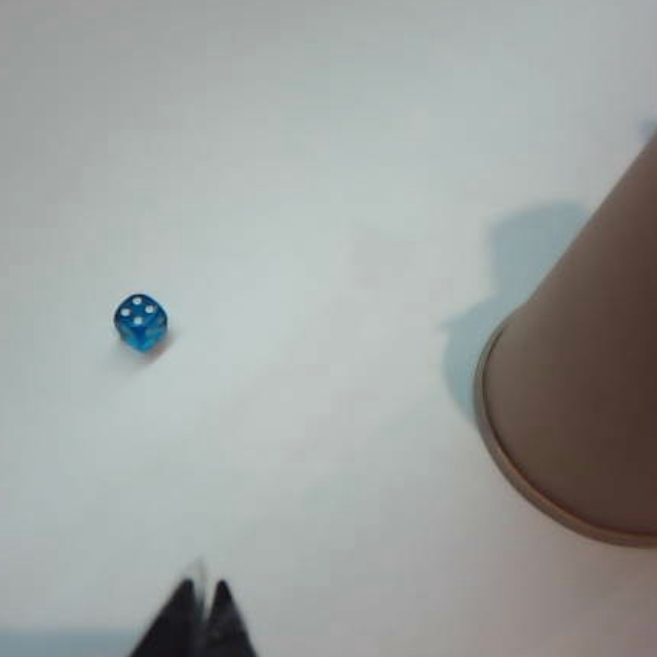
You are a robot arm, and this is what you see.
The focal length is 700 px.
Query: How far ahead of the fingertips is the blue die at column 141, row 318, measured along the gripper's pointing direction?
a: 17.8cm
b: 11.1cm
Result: b
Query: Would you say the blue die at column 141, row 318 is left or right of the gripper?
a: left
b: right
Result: a
